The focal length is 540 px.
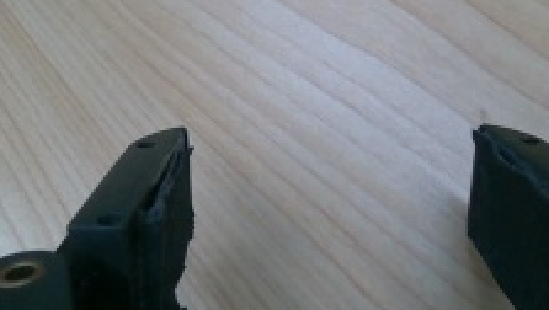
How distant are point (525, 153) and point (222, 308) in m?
0.066

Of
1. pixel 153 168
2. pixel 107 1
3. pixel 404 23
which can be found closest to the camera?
pixel 153 168

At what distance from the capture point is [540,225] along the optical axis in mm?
72

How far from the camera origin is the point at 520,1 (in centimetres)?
13.5

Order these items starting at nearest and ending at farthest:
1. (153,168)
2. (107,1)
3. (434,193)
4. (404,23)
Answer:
(153,168), (434,193), (404,23), (107,1)

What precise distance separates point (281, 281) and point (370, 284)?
1.8 centimetres

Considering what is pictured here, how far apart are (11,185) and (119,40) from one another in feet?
0.158

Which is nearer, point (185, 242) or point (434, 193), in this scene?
point (185, 242)

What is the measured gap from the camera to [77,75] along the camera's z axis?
0.481 feet

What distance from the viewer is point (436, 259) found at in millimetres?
110

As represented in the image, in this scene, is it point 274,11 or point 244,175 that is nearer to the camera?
point 244,175

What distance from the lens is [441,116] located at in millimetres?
124

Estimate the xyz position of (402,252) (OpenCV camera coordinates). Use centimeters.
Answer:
(2.7, 2.0, 11.1)

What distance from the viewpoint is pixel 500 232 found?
8.3cm

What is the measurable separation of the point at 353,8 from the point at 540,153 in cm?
7.7

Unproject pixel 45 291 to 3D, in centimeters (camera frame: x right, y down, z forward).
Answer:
(-2.6, 1.5, 6.1)

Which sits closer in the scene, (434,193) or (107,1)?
(434,193)

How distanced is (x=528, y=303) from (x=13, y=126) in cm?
12.6

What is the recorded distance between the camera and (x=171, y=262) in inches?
3.08

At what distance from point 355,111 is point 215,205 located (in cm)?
4.0

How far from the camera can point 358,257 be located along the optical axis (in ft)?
0.369

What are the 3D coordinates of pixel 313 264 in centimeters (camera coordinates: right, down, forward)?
(0.8, 2.3, 11.3)

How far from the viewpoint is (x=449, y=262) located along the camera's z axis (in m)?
0.109
